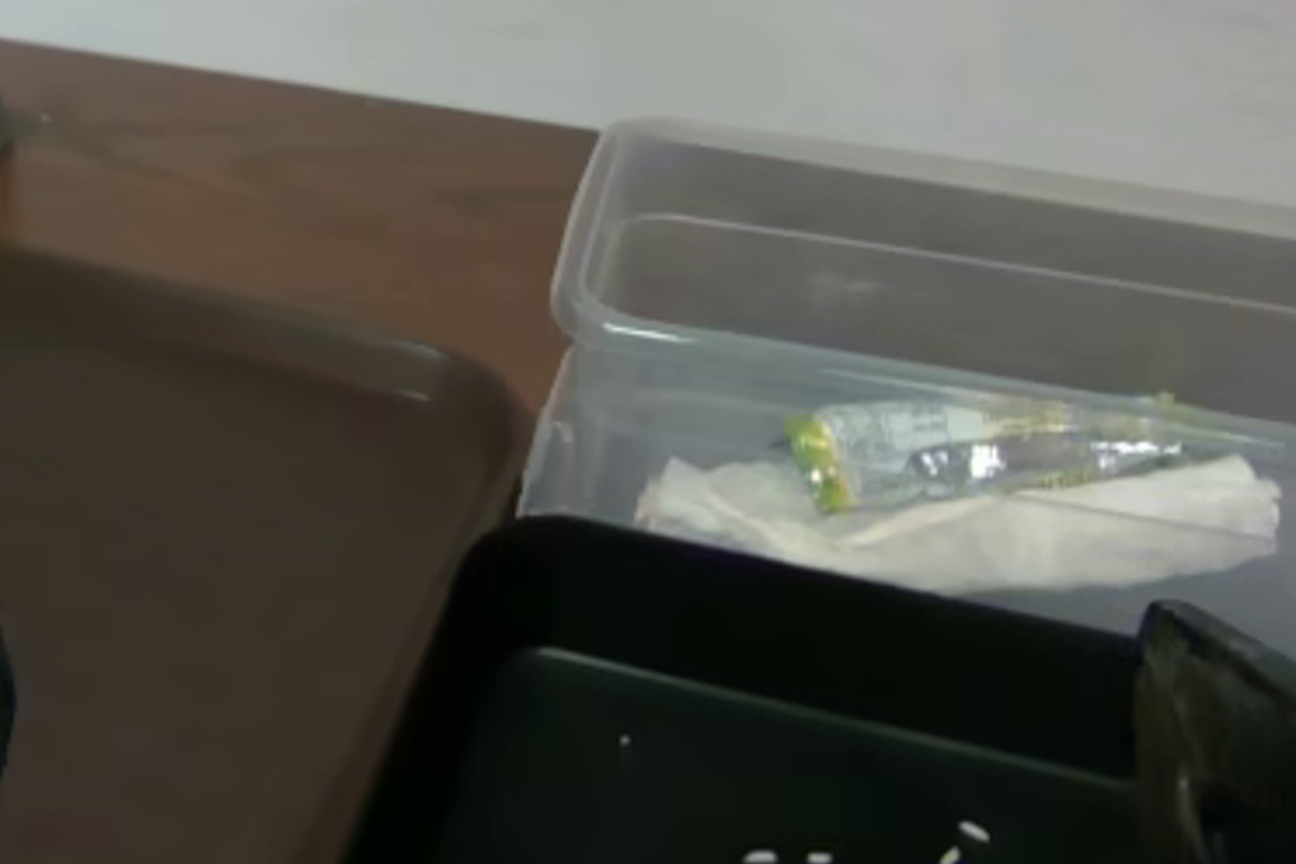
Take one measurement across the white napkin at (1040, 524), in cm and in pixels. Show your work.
Physical span ≈ 19.3 cm
Edges: (649, 527), (1276, 523)
Apparent span = √((1276 - 649)² + (527 - 523)²) = 627 px
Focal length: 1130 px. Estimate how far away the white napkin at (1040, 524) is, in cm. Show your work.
Distance from the camera = focal length · physical span / apparent span = 1130 · 19.3 / 627 = 34.8 cm
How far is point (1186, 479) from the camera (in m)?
0.343
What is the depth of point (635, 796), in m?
0.275
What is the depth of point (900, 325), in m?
0.389
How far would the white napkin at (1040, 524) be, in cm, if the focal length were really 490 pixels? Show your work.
Distance from the camera = focal length · physical span / apparent span = 490 · 19.3 / 627 = 15.1 cm
